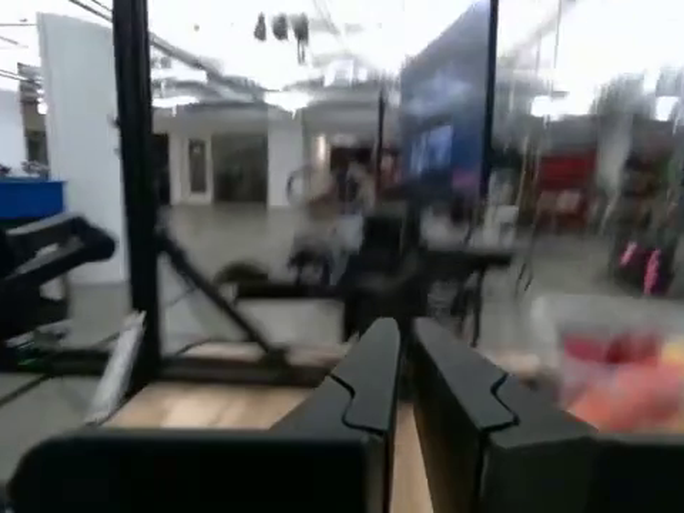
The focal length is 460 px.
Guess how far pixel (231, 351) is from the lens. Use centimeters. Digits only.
79.7
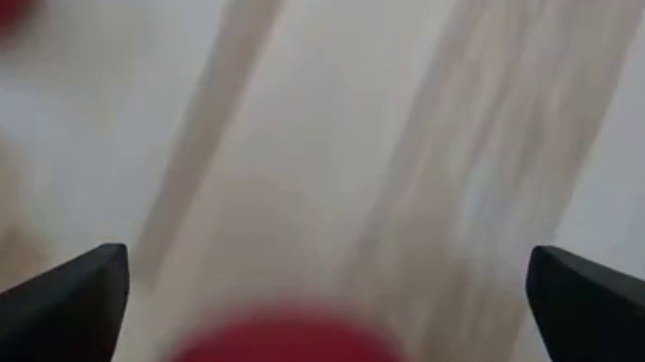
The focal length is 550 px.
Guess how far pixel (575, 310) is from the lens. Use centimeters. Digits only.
9.6
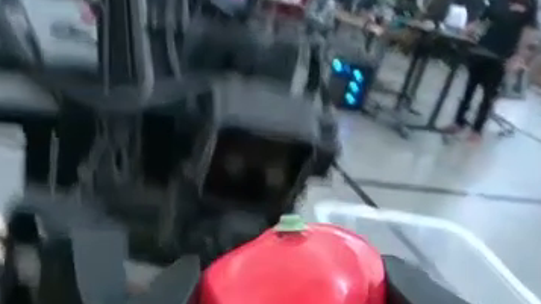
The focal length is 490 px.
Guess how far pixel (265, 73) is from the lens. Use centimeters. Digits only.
25.8
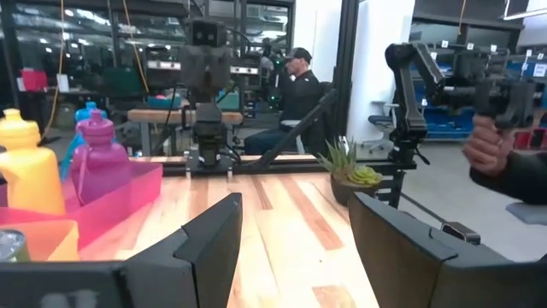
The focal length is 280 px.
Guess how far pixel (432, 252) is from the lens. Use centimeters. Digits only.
6.2
